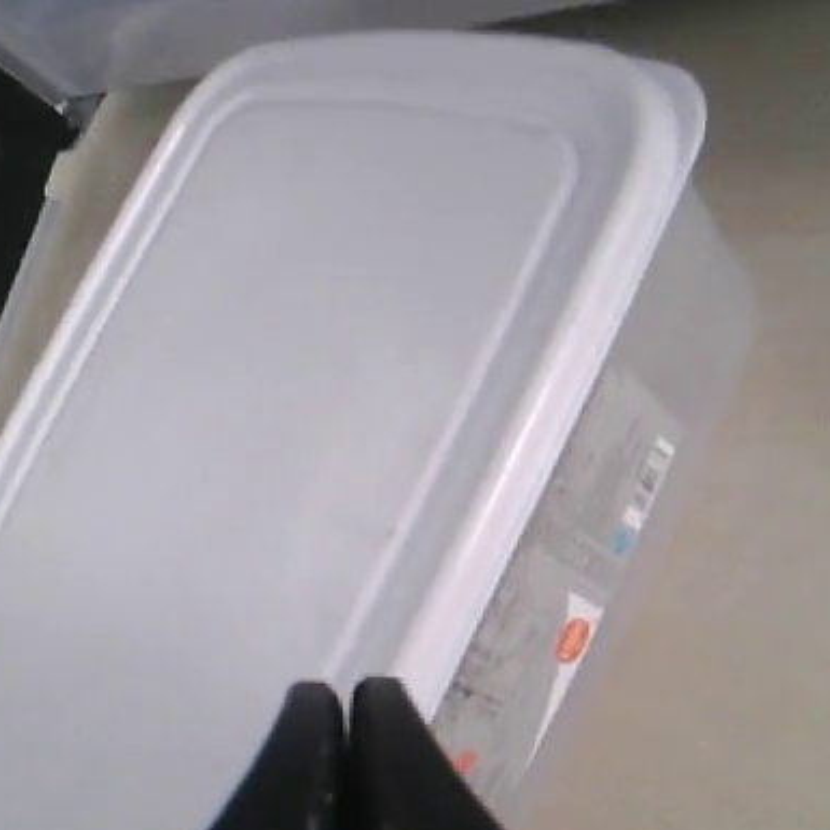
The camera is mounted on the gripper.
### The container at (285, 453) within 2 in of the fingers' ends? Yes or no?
no

